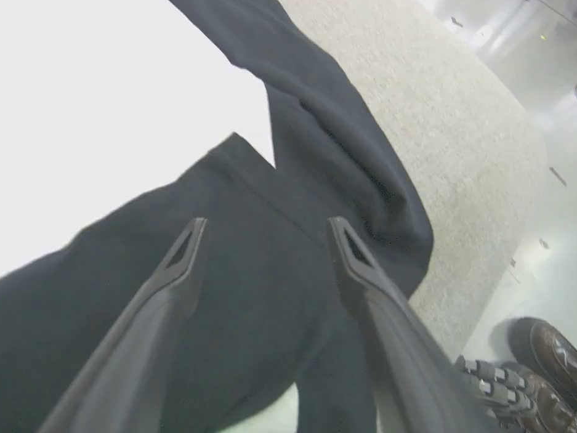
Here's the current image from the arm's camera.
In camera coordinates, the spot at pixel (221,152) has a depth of 180 millimetres.
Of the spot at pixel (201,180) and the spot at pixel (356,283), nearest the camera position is the spot at pixel (356,283).
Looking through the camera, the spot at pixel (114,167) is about 150 millimetres away.
